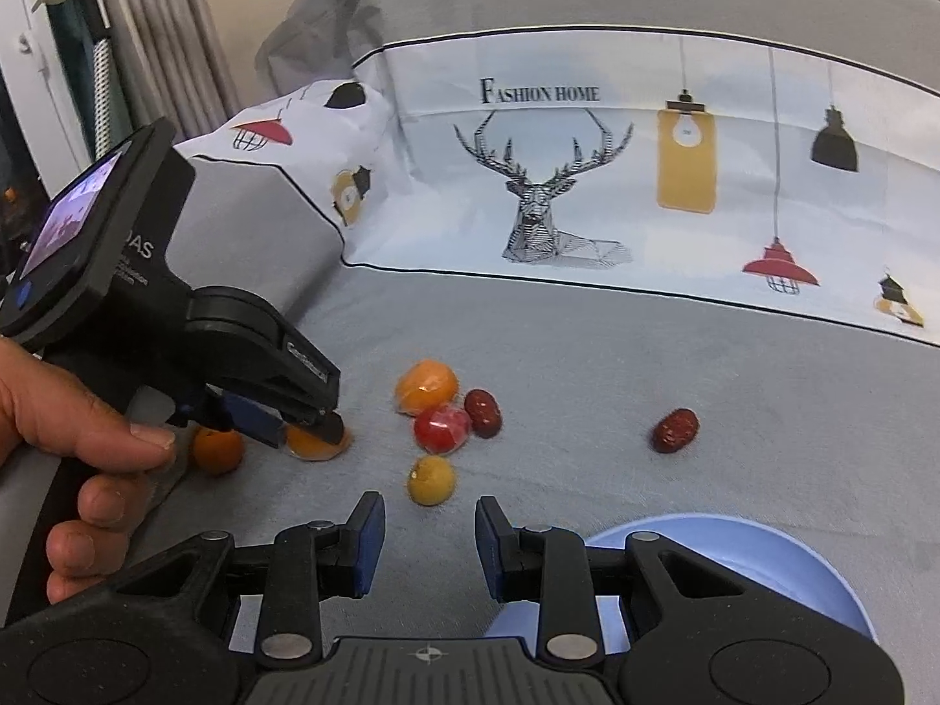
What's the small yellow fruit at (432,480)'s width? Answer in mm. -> ~28 mm.
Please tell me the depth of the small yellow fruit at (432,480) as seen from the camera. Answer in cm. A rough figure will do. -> ~27 cm.
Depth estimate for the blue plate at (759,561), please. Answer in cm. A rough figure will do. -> ~19 cm.
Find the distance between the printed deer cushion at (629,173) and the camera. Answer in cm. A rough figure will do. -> ~43 cm.
